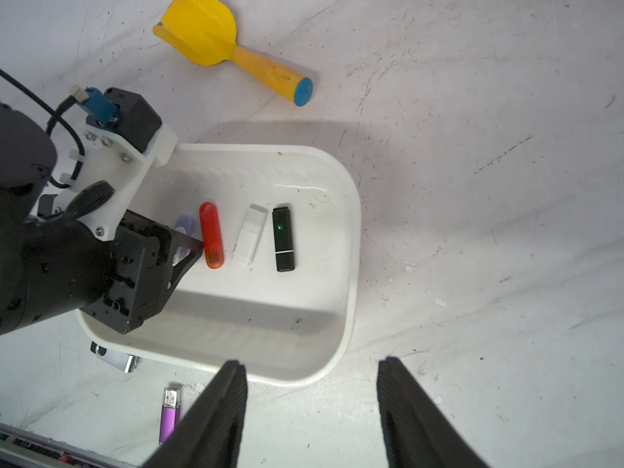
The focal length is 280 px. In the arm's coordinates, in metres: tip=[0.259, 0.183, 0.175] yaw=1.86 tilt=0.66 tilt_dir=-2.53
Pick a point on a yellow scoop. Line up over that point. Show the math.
Yellow scoop: at (226, 43)
Going straight down, the gripper lands at: (344, 320)
Gap right in the picture ~ -0.134 m
Gap up in the picture ~ 0.261 m
Picture right, in the arm's axes = (cos(yaw), sin(yaw)) = (cos(1.86), sin(1.86)) = (-0.285, 0.958)
Picture up, in the arm's axes = (-sin(yaw), cos(yaw)) = (-0.958, -0.285)
Move = gap right * picture right + gap up * picture up = -0.134 * (-0.285, 0.958) + 0.261 * (-0.958, -0.285) = (-0.212, -0.203) m
Target = tip + move = (0.259, 0.183) + (-0.212, -0.203) = (0.047, -0.020) m
Length of the move = sqrt((-0.212)**2 + (-0.203)**2) = 0.294 m
Lined up before the move (within 0.02 m)? 0.294 >= 0.02, so no
